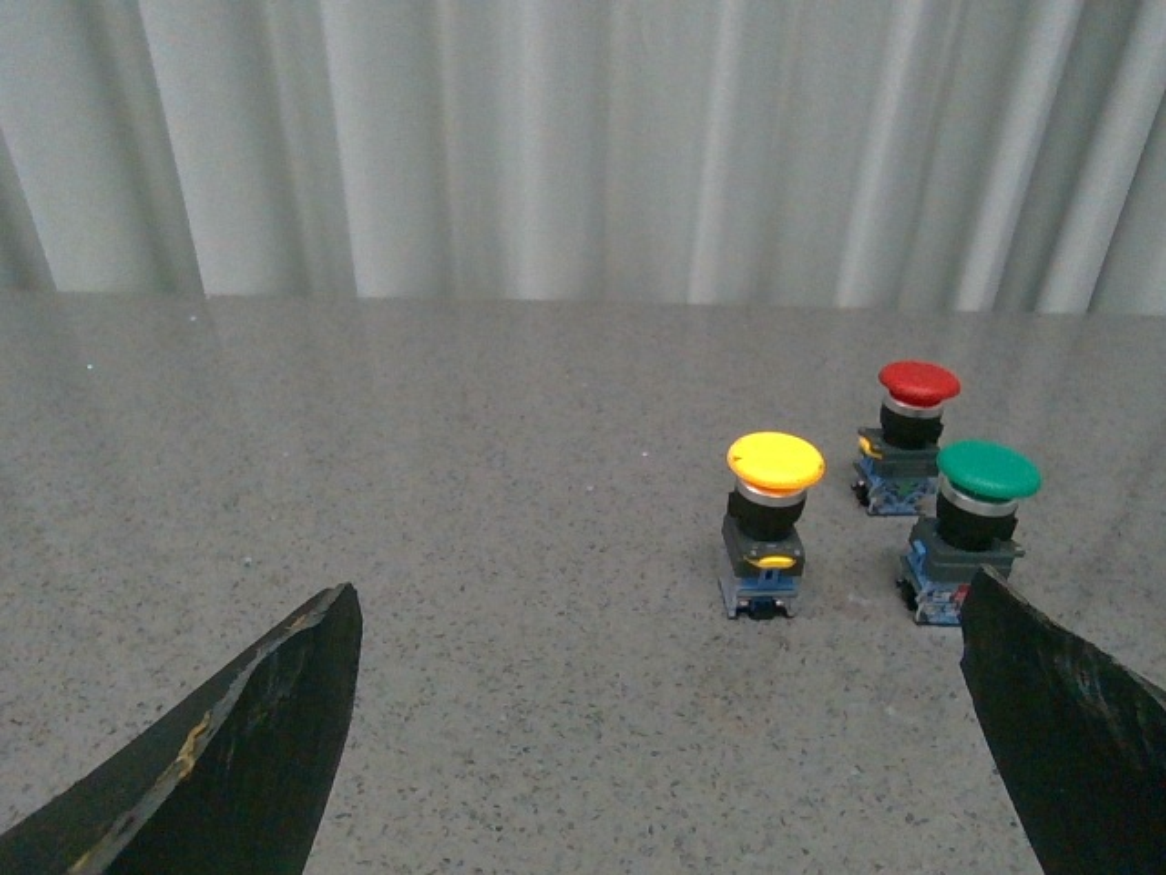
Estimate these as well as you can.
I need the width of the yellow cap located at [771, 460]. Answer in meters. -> ~0.038 m
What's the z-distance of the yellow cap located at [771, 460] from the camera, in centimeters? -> ~29.0 cm
